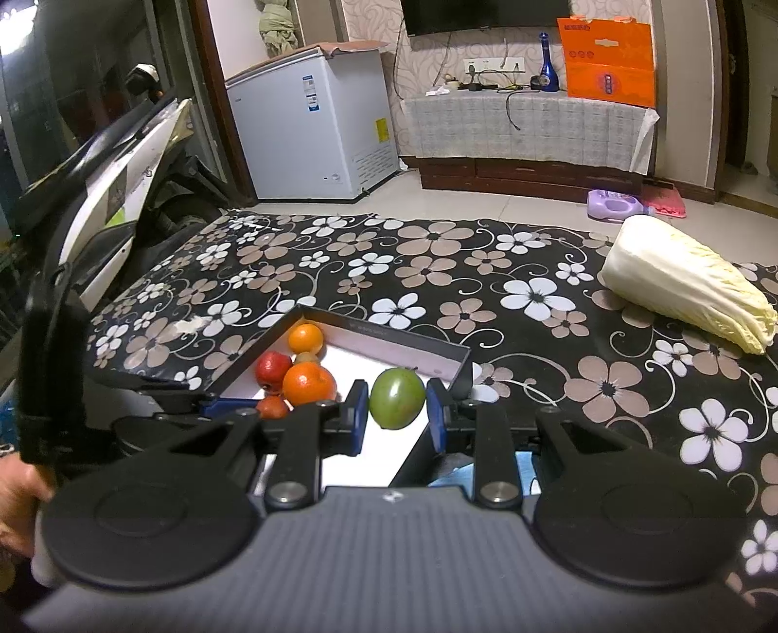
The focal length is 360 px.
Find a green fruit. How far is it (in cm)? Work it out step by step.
Pixel: (398, 396)
Edge pixels: (397, 367), (397, 429)
Apparent size = 429 - 367 = 62 px
Actual size ≈ 2.5 cm
Distance = focal length * actual size / apparent size = 360 * 2.5 / 62 = 14.5 cm
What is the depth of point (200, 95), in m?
1.817
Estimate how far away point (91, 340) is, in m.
0.429
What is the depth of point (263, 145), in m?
1.934
